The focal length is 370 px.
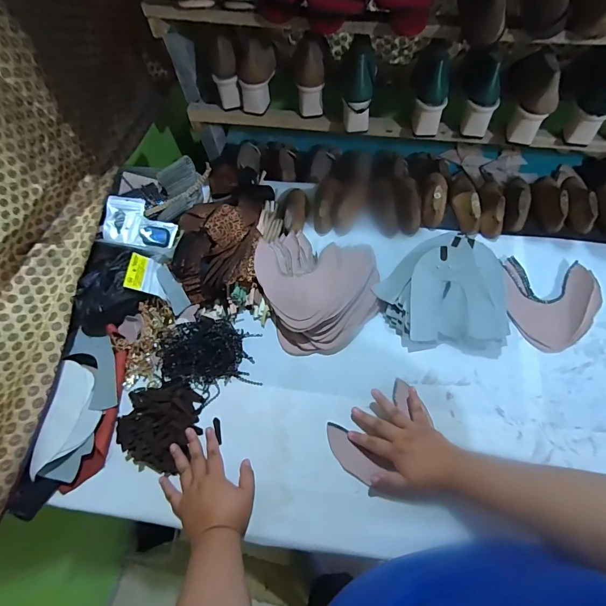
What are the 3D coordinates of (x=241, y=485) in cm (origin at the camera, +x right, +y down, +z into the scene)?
(-9.2, 27.2, 55.7)

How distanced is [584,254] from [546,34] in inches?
15.24

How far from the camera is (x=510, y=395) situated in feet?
2.018

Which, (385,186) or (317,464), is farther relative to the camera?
(385,186)

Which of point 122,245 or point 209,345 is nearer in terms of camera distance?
point 209,345

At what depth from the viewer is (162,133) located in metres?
1.092

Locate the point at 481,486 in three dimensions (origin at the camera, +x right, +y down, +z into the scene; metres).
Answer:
(0.220, 0.226, 0.459)

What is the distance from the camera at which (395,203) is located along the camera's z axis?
75.8 centimetres

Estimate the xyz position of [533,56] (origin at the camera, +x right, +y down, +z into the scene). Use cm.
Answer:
(41.6, -44.4, 67.4)

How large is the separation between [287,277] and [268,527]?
400 mm

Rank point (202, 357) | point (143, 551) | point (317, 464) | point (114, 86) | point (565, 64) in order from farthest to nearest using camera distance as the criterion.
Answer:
1. point (143, 551)
2. point (114, 86)
3. point (565, 64)
4. point (202, 357)
5. point (317, 464)

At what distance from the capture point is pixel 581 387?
612 mm

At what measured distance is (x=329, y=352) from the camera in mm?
657

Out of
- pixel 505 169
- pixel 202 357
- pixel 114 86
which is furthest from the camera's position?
pixel 505 169

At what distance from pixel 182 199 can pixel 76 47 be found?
1.130ft

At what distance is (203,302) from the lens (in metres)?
0.709

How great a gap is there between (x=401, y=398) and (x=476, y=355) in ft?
0.514

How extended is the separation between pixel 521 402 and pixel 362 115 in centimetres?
58.7

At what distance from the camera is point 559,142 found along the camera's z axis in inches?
28.12

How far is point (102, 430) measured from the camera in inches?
24.17

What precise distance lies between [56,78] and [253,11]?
385mm

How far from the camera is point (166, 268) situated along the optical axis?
0.734 m

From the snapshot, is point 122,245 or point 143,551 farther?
point 143,551
